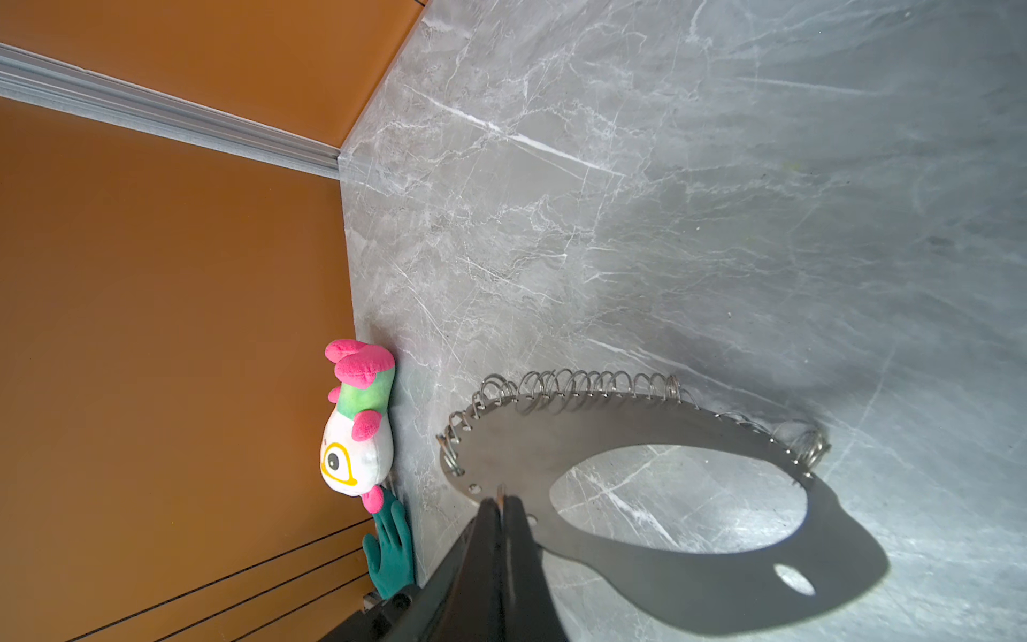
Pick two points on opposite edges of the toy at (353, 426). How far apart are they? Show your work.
Real span ≈ 8.4 cm
Opposite edges: (325, 425), (390, 428)
Apparent span = √((390 - 325)² + (428 - 425)²) = 65 px
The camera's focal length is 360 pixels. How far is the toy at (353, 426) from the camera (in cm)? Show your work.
Depth = focal length × real span / apparent span = 360 × 8.4 / 65 = 46.5 cm
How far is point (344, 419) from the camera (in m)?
0.46
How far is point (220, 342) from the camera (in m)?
0.53
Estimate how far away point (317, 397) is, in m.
0.60
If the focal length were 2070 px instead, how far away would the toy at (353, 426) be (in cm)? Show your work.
Depth = focal length × real span / apparent span = 2070 × 8.4 / 65 = 267.5 cm
